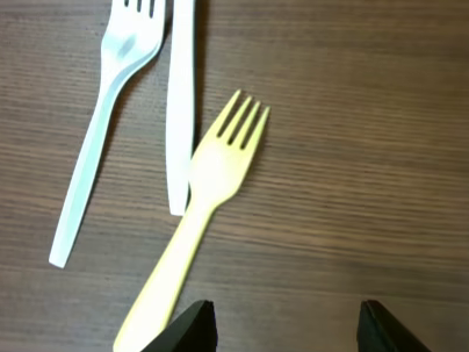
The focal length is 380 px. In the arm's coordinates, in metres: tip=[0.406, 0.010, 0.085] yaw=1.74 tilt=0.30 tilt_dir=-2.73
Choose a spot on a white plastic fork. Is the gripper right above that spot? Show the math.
White plastic fork: at (134, 34)
Spot straight below the gripper: (303, 221)
Gap right in the picture: about -0.082 m
Gap up in the picture: about 0.090 m
Picture right, in the arm's axes = (cos(yaw), sin(yaw)) = (cos(1.74), sin(1.74)) = (-0.168, 0.986)
Picture up, in the arm's axes = (-sin(yaw), cos(yaw)) = (-0.986, -0.168)
Move = gap right * picture right + gap up * picture up = -0.082 * (-0.168, 0.986) + 0.090 * (-0.986, -0.168) = (-0.075, -0.096) m
New position = tip + move = (0.406, 0.010) + (-0.075, -0.096) = (0.331, -0.086) m
Distance to move = sqrt((-0.075)^2 + (-0.096)^2) = 0.122 m
Lined up (within 0.02 m)? 0.122 >= 0.02, so no
